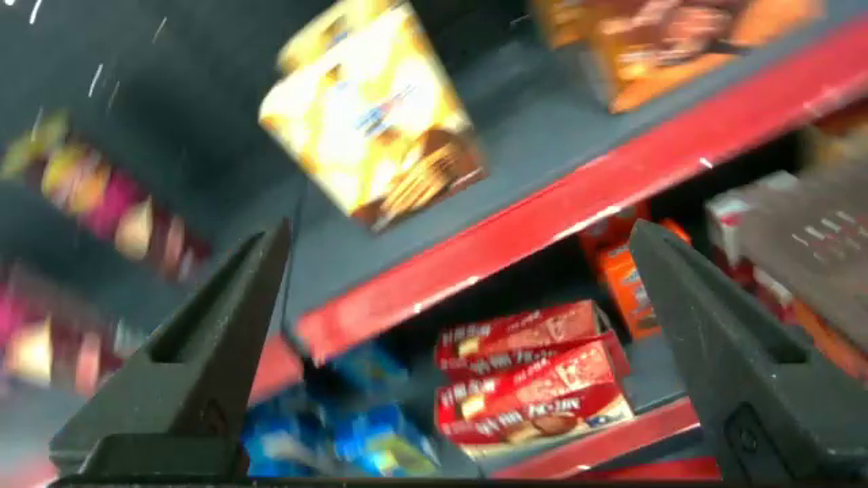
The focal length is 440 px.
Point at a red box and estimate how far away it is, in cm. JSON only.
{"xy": [486, 347], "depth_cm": 63.5}
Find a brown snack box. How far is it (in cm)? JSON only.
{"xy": [661, 39], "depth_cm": 29.8}
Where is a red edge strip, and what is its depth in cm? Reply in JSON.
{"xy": [811, 82], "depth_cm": 29.1}
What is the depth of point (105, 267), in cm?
63.6
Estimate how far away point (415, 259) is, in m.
0.36
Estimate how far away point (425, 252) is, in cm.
35.9
